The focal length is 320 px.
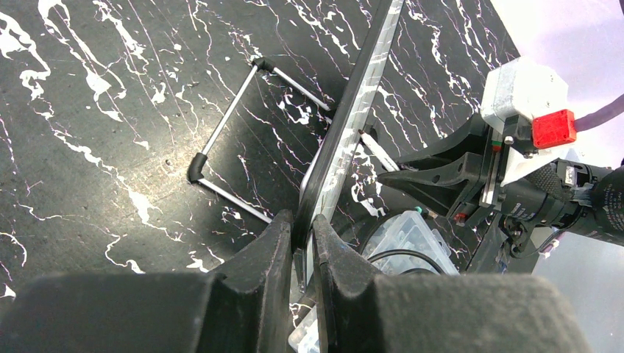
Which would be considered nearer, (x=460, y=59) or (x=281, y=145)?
(x=281, y=145)

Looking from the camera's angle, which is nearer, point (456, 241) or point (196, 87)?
point (196, 87)

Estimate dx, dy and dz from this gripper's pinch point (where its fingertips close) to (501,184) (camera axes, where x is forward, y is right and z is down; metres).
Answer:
(0.084, 0.147, -0.014)

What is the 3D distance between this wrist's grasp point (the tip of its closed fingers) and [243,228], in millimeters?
173

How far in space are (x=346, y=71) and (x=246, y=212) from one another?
223 mm

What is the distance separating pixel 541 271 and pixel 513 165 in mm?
471

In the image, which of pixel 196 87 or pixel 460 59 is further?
pixel 460 59

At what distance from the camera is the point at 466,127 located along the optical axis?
26.1cm

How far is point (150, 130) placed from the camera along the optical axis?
0.923 ft

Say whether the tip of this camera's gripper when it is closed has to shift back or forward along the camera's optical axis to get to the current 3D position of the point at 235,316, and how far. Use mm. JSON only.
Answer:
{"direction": "back", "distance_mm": 102}

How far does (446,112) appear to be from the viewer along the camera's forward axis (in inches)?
19.48

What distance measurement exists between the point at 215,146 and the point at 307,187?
0.665 feet

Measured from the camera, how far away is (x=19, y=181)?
0.23 metres

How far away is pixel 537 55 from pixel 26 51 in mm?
819

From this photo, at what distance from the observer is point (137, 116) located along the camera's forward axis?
27.8 centimetres

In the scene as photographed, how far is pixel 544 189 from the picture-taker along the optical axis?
24.2 cm

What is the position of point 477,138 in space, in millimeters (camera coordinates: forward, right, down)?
(251, 136, -33)

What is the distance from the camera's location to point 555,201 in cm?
24.2

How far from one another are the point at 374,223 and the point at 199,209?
209 millimetres

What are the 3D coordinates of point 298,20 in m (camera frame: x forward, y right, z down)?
(0.381, -0.009, -0.192)

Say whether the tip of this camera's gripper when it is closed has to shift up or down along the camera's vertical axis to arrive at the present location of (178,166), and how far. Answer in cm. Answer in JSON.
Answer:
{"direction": "up", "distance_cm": 3.0}

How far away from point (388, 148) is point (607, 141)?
61.1 cm

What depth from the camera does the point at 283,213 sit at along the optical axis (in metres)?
0.14

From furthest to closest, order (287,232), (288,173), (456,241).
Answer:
(456,241) > (288,173) > (287,232)

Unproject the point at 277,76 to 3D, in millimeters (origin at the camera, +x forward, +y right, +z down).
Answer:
(354, -32, -115)

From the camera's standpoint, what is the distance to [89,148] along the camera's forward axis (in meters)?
0.26

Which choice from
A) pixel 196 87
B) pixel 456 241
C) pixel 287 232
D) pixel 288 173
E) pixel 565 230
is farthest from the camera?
pixel 456 241
